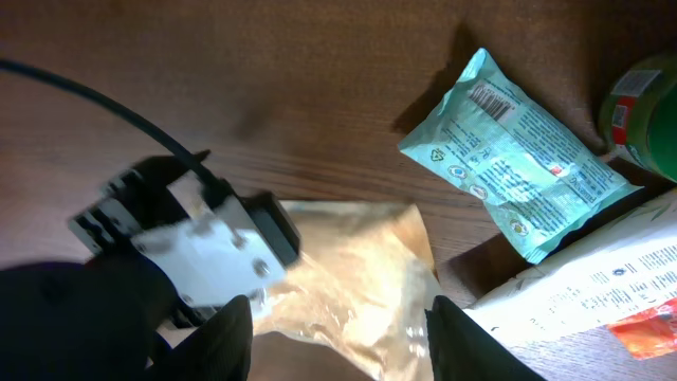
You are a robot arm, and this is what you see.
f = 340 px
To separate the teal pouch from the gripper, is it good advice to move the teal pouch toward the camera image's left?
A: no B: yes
A

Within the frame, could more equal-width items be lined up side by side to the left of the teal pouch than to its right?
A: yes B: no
A

